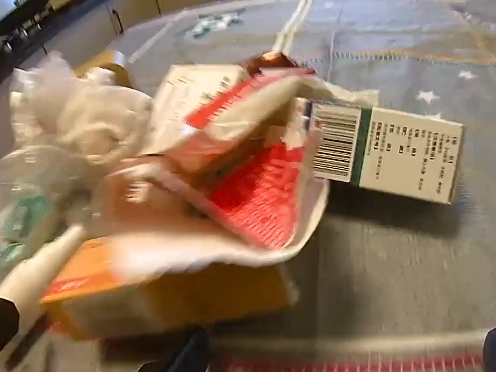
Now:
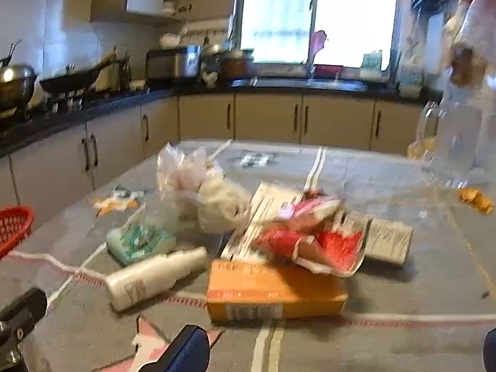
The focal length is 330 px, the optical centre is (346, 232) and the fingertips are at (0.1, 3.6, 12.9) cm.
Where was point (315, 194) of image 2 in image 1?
[268, 65]
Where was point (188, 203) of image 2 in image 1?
[49, 150]
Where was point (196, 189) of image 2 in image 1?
[55, 125]
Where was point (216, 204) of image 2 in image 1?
[75, 143]
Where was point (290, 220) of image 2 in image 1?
[175, 149]
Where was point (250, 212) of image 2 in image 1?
[143, 133]
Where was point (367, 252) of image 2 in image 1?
[367, 182]
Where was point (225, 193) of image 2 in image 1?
[89, 120]
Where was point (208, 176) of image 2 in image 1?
[68, 98]
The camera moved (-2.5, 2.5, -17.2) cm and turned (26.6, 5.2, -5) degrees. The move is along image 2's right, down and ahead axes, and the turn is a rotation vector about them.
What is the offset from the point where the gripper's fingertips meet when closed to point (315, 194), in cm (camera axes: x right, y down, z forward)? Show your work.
In image 1: (268, 65)
Lens distortion: large, but it mostly cancels out here
Without the rotation = (268, 65) rotated by (-26.6, -5.2, 5) degrees = (253, 222)
Parallax in x = 253 - 315 = -62 px
Pixels from centre = 253 - 346 = -93 px
Depth = (focal length × move right - pixels from centre × move ahead) / parallax = (330 × (-2.5) - (-93) × (-17.2)) / (-62) = (-825 - 1599.6) / (-62) = -2424.6 / (-62) = 39.1 cm
Right of the camera = (x - centre x) × depth / focal length = (315 - 346) × 39.1 / 330 = -3.7 cm
Down from the camera = (y - centre y) × depth / focal length = (194 - 232) × 39.1 / 330 = -4.5 cm
From the fingertips = (right, down, depth) - fingertips = (-3.7, -4.5, 39.1) - (0.1, 3.6, 12.9) = (-3.8, -8.1, 26.2) cm
Between the fingers? no
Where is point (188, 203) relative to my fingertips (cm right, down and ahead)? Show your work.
In image 1: (49, 150)
Lens distortion: too large to triangulate
Depth by eye ≈ 29.9 cm
Right of the camera ≈ -15.6 cm
Down from the camera ≈ -2.8 cm
From the fingertips = (right, down, depth) - fingertips = (-15.6, -2.8, 29.9) - (0.1, 3.6, 12.9) = (-15.7, -6.4, 17.0) cm
Between the fingers? no
